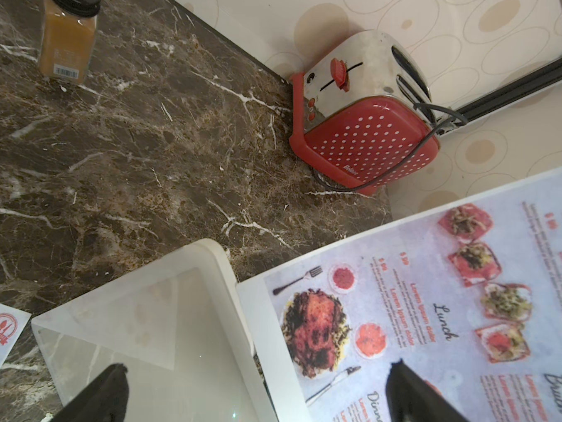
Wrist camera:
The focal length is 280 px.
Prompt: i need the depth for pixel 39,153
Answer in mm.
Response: 260 mm or so.

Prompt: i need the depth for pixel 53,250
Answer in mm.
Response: 246 mm or so.

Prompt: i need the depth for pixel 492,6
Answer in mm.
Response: 549 mm or so.

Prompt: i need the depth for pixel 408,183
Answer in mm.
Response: 847 mm or so.

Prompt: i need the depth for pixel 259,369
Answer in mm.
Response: 130 mm or so.

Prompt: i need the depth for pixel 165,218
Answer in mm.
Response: 334 mm or so.

